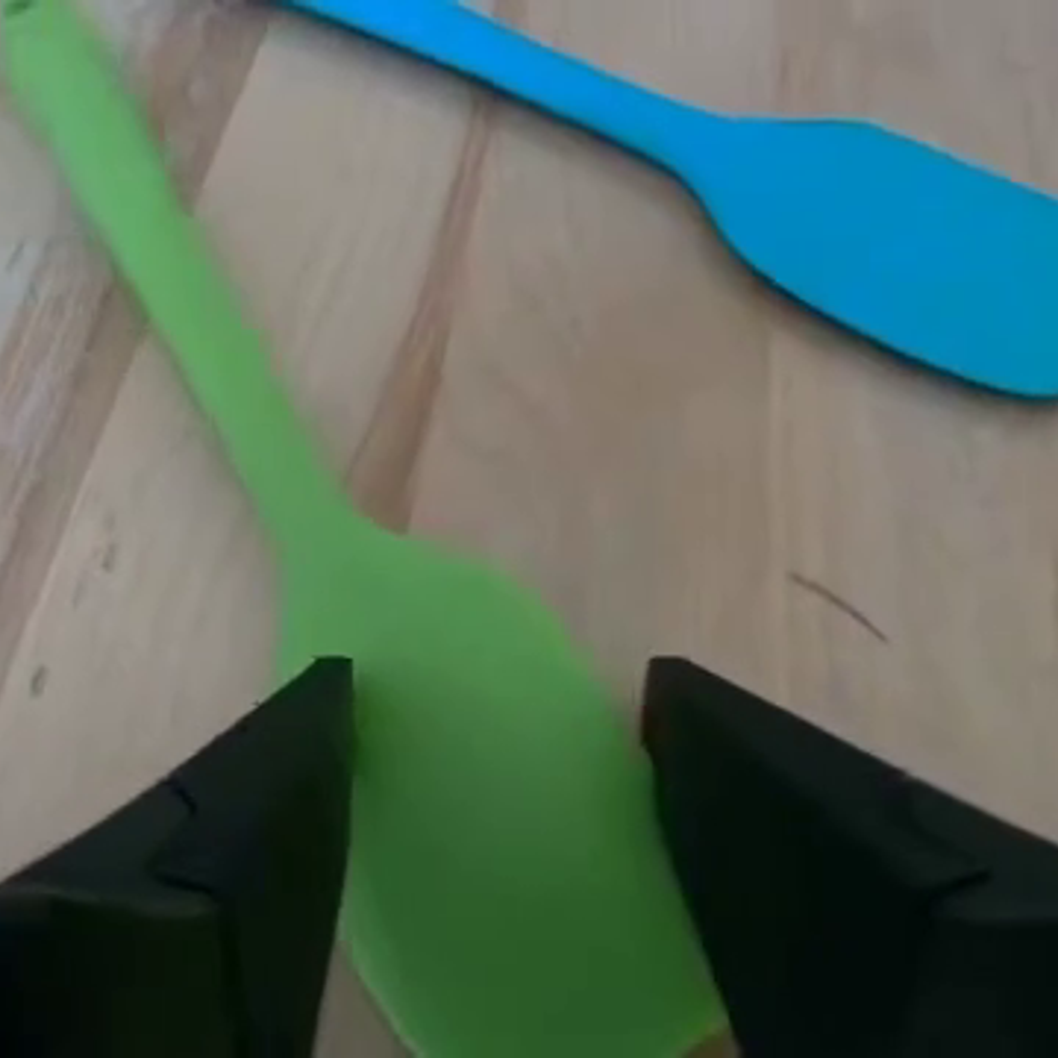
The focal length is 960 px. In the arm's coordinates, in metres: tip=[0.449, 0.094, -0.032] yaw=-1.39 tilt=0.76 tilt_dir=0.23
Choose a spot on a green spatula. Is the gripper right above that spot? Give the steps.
Green spatula: pixel (521, 930)
Going straight down, the gripper lands at: (495, 696)
Offset right in the picture ≈ 0.003 m
Offset up in the picture ≈ -0.025 m
Picture right, in the arm's axes = (cos(yaw), sin(yaw)) = (cos(-1.39), sin(-1.39)) = (0.180, -0.984)
Picture up, in the arm's axes = (-sin(yaw), cos(yaw)) = (0.984, 0.180)
Move = offset right × picture right + offset up × picture up = 0.003 × (0.180, -0.984) + (-0.025) × (0.984, 0.180) = (-0.024, -0.007) m
New position = tip + move = (0.449, 0.094) + (-0.024, -0.007) = (0.425, 0.087) m
Distance to move = √((-0.024)² + (-0.007)²) = 0.025 m
Lined up (within 0.02 m)? 0.025 ≥ 0.02, so no
